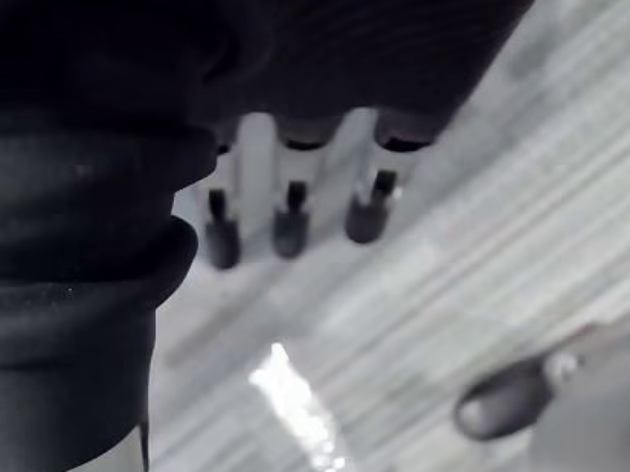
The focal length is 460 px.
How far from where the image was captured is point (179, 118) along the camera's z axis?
5.8 centimetres

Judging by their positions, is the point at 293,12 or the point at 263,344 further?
the point at 263,344

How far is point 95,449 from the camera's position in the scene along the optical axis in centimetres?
6.5

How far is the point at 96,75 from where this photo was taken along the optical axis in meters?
0.05

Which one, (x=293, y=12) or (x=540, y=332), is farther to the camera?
(x=540, y=332)

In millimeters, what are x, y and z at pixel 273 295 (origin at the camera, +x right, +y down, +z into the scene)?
(-58, 83, 640)

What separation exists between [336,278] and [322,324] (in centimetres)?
6.4

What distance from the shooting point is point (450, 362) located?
566mm

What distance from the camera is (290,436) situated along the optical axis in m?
0.59

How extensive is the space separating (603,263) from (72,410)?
604 millimetres

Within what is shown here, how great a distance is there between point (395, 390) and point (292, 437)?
0.499 feet

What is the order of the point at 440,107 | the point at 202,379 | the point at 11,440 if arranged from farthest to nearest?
1. the point at 202,379
2. the point at 440,107
3. the point at 11,440

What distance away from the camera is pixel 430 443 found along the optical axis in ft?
1.82

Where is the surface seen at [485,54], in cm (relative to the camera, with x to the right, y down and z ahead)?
(3.2, -3.4, 10.1)

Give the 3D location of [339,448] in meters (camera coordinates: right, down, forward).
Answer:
(0.033, 0.274, 0.576)

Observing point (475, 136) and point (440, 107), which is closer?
point (440, 107)

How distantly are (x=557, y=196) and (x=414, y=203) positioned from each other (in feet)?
0.51

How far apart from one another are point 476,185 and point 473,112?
0.09 m

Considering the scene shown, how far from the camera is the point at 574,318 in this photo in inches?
21.54

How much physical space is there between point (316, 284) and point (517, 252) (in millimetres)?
241

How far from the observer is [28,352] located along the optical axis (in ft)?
0.17

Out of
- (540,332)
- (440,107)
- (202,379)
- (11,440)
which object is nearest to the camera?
(11,440)

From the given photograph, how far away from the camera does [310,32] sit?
0.08 m
